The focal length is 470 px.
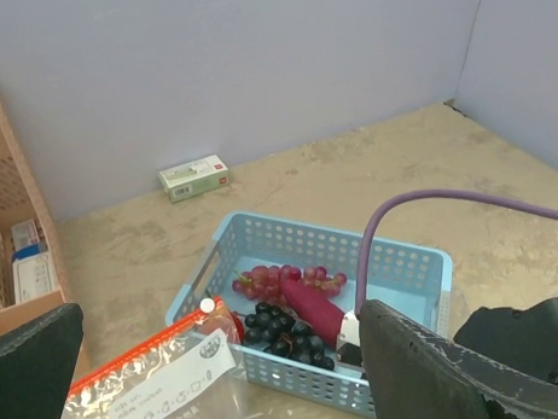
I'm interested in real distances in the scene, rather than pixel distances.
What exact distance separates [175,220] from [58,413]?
0.658m

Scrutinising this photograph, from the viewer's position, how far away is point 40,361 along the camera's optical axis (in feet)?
0.361

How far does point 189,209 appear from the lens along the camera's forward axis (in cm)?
79.0

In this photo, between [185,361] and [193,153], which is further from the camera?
[193,153]

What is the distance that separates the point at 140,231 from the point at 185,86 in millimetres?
245

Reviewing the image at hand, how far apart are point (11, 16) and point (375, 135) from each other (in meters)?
0.653

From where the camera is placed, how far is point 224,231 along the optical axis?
0.628 metres

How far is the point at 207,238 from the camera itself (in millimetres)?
734

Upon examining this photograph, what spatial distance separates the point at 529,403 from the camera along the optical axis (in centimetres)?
7.0

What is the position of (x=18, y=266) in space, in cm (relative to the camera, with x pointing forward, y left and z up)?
(63.5, 36.9, -8.0)

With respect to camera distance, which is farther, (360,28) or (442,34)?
(442,34)

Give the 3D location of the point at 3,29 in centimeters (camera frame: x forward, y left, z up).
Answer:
(59.7, 36.2, 23.6)

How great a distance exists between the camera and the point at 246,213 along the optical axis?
2.130 ft

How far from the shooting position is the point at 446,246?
71.2 centimetres

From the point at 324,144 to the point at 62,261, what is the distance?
52.6 cm

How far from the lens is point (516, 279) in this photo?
2.173ft

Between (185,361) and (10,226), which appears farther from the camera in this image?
(10,226)
